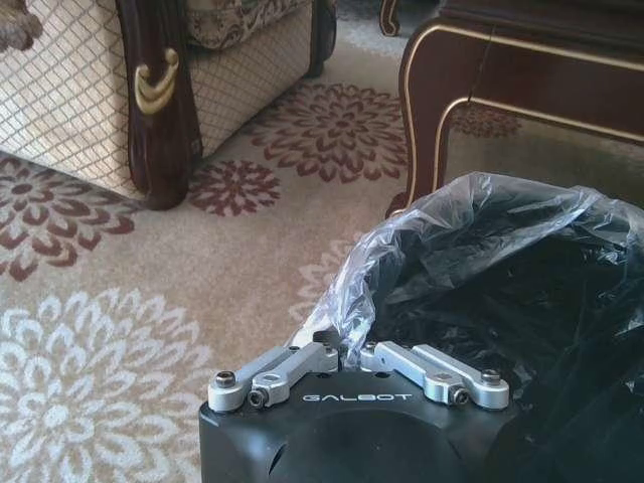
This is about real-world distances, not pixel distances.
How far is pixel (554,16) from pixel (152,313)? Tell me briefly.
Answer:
Approximately 0.757 m.
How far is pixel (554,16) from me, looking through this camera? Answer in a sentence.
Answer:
It's about 0.529 m away.
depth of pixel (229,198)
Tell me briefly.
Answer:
0.916 m from the camera.
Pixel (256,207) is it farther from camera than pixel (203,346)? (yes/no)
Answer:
yes
